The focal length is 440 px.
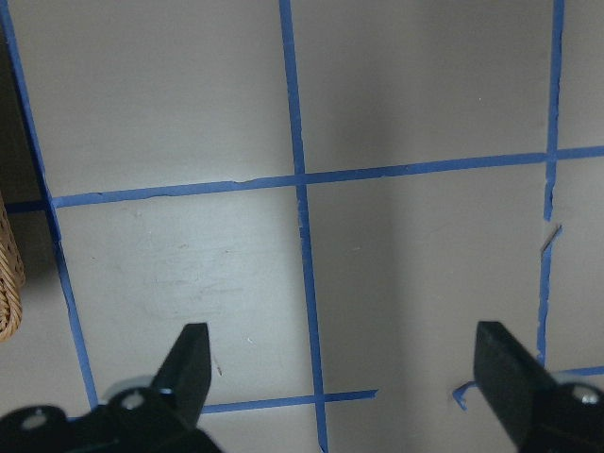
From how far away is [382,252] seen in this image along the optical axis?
0.435 meters

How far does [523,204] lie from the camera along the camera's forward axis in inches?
16.84

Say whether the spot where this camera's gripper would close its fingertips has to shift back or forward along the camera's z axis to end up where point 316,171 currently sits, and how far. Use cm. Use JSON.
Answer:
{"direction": "forward", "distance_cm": 25.4}

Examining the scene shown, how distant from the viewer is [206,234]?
424mm

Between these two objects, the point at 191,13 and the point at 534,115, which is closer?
the point at 191,13

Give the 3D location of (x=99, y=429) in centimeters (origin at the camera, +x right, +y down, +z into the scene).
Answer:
(-4.5, 4.4, 9.4)

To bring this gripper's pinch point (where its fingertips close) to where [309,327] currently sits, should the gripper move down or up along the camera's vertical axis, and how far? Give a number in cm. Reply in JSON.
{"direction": "down", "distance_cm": 6.7}

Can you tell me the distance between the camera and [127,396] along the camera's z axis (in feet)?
0.322

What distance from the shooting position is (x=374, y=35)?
1.261ft

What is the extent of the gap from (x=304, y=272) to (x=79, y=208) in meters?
0.221

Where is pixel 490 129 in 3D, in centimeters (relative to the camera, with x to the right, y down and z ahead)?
(16.7, -8.8, 40.9)

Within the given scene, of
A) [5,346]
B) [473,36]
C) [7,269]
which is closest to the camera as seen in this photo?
[7,269]

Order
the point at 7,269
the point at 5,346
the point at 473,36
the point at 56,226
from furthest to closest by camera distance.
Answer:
1. the point at 5,346
2. the point at 56,226
3. the point at 473,36
4. the point at 7,269

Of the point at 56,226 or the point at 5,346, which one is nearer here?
the point at 56,226

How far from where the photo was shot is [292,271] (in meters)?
0.437

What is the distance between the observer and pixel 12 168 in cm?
40.2

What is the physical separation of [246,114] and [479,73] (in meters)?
0.212

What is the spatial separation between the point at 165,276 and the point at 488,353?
0.359 m

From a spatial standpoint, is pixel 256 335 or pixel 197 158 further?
pixel 256 335

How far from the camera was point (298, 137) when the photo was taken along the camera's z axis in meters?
0.404

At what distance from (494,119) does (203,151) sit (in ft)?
0.884

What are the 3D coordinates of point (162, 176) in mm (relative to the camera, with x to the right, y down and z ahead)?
(-136, -45, 409)

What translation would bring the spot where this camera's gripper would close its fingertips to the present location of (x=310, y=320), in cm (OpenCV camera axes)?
(-1.0, 5.9, 29.2)

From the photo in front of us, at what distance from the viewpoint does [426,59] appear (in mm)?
391

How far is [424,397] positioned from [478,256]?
0.548 feet

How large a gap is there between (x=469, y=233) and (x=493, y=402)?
323 millimetres

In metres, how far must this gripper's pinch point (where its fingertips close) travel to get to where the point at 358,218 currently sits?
0.273
